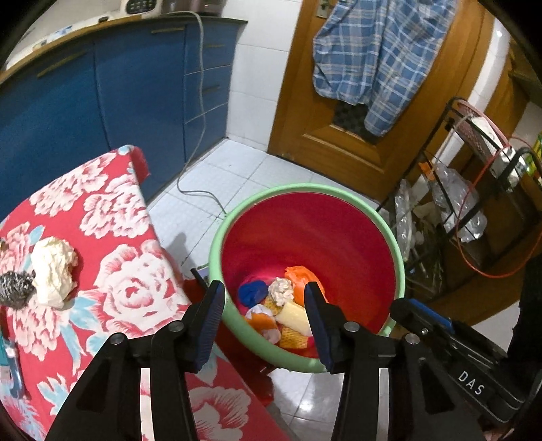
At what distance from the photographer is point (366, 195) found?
3.792 ft

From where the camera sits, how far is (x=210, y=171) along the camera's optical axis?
3.463 ft

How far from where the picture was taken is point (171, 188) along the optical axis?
0.95 meters

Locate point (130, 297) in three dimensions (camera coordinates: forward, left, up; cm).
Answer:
(15.0, 12.0, -5.8)

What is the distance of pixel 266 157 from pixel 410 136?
82.9 centimetres

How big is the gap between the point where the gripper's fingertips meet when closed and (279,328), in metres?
0.31

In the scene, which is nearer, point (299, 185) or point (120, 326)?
point (120, 326)

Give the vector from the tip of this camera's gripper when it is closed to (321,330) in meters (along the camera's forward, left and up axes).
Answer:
(-0.048, -0.024, -0.008)

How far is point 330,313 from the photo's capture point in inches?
3.47

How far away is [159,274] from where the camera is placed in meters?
0.17

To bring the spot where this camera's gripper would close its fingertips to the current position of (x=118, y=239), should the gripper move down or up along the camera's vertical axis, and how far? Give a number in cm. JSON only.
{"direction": "up", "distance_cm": 2.7}

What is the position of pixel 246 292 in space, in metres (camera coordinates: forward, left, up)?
(0.393, 0.039, -0.118)

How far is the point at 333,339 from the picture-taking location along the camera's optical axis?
7.2 centimetres

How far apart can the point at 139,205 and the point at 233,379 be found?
203mm

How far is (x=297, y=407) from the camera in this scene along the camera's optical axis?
507mm

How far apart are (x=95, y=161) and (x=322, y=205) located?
37.7 cm

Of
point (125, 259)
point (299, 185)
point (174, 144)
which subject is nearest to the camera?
point (125, 259)

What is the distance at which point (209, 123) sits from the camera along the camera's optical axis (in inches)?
39.05

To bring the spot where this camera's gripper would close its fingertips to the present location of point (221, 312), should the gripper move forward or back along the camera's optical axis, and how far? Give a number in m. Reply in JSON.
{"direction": "back", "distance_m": 0.021}

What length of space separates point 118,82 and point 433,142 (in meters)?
1.30

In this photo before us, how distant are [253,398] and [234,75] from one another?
1.27 m

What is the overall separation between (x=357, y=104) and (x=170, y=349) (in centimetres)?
107.9

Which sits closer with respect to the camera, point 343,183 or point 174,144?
point 174,144

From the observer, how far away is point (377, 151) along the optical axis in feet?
3.03

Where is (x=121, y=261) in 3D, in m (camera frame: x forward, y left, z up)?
(0.167, 0.141, -0.028)

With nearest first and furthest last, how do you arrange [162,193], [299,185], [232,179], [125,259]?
1. [125,259]
2. [299,185]
3. [162,193]
4. [232,179]

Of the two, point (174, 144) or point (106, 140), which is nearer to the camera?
point (106, 140)
